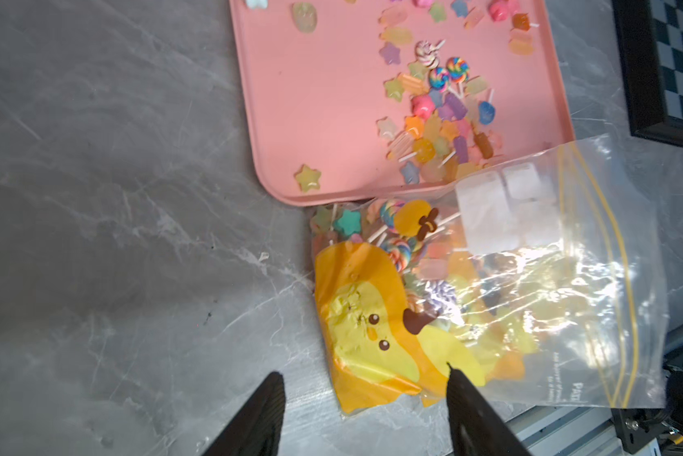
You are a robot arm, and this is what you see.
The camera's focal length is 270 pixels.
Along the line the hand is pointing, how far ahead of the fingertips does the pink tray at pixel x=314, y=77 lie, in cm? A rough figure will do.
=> 21 cm
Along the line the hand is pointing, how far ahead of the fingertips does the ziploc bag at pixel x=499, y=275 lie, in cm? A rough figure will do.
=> 8 cm
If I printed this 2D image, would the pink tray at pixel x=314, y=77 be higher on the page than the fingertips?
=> yes
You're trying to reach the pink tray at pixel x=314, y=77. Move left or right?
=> left
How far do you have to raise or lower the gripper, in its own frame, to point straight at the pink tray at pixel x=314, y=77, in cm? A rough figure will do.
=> 9 cm up
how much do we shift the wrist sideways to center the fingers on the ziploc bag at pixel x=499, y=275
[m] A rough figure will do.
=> 0.08 m to the right
